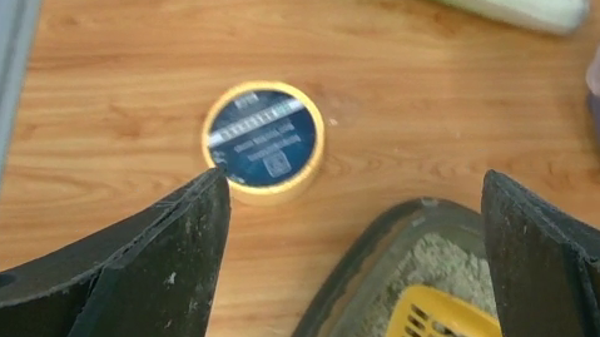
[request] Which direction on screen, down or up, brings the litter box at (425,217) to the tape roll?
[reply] up
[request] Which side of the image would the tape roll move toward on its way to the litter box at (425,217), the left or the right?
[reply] right
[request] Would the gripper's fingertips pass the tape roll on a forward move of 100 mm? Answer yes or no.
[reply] no
